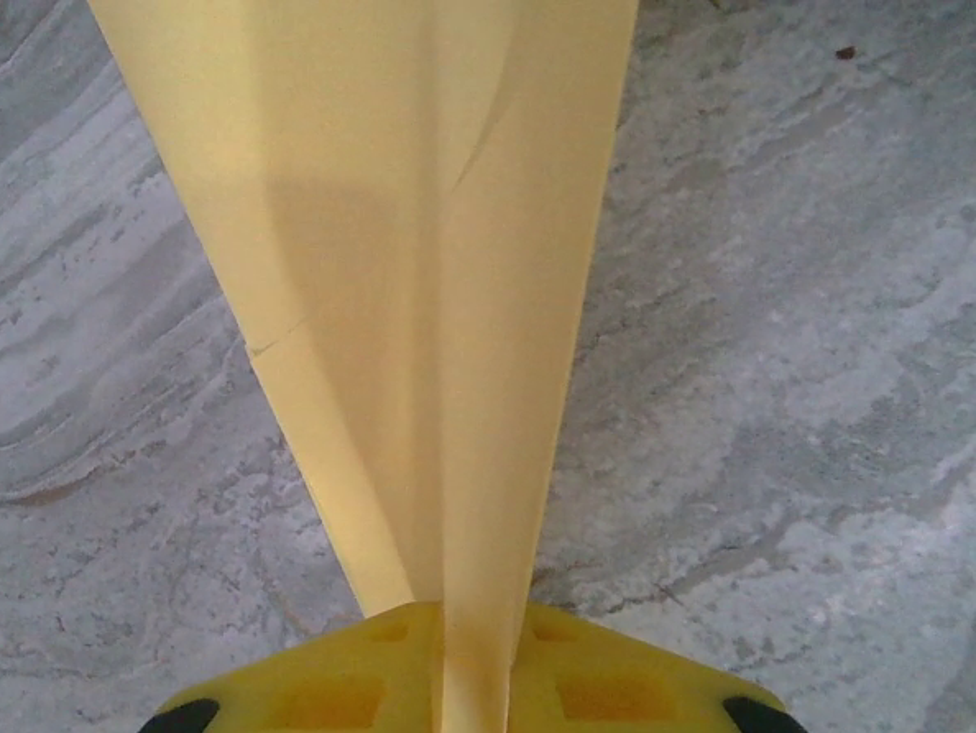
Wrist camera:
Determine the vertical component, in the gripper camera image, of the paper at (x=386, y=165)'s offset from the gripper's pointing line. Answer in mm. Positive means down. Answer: -61
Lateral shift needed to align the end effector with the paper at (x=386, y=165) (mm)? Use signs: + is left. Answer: 13
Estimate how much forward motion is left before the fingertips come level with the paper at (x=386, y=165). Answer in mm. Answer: 38
